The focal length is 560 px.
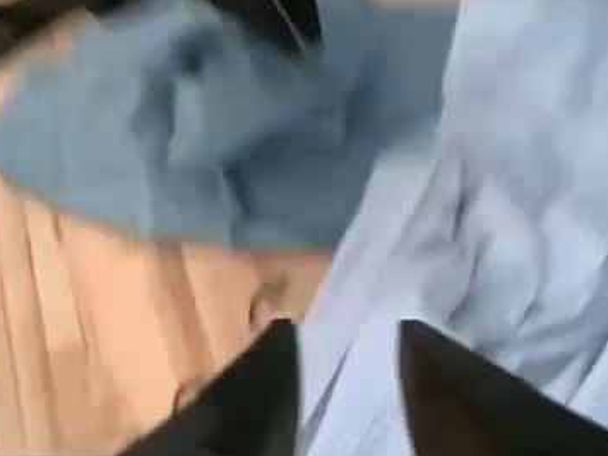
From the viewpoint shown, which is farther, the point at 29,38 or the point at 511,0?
the point at 29,38

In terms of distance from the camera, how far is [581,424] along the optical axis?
66 millimetres

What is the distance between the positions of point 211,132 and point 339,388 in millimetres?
238

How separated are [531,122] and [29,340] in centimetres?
53.9

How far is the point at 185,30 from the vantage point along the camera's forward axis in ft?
1.571

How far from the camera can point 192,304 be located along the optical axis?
530 millimetres

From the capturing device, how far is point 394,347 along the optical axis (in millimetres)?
458

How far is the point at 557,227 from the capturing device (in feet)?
1.463

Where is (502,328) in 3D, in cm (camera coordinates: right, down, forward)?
(15.7, 8.0, 43.6)

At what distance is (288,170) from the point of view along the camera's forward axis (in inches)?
20.79

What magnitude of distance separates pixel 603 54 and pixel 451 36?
133 millimetres

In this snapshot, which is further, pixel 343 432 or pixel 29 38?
pixel 29 38

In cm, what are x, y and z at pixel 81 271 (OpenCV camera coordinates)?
(-23.8, 4.7, 58.5)

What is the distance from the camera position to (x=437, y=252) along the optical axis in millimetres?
470

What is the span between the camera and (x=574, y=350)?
415 mm

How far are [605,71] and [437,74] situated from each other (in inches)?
5.43

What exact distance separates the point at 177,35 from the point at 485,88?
0.893 feet

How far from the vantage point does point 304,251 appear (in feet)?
1.676

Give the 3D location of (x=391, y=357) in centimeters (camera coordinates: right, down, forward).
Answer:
(7.2, 10.8, 45.7)

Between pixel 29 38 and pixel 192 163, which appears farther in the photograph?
pixel 29 38

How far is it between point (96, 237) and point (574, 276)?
46.4 centimetres
